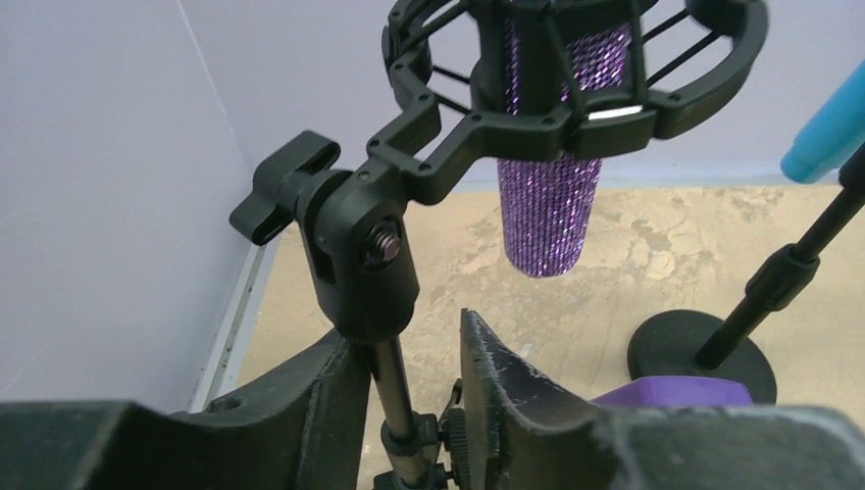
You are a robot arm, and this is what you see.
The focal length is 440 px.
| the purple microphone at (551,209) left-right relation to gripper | right |
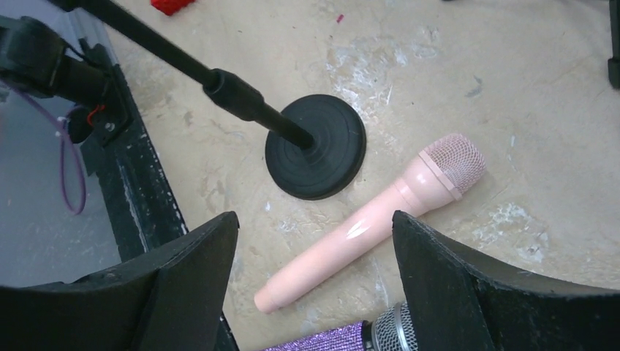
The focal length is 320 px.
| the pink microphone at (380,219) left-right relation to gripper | right |
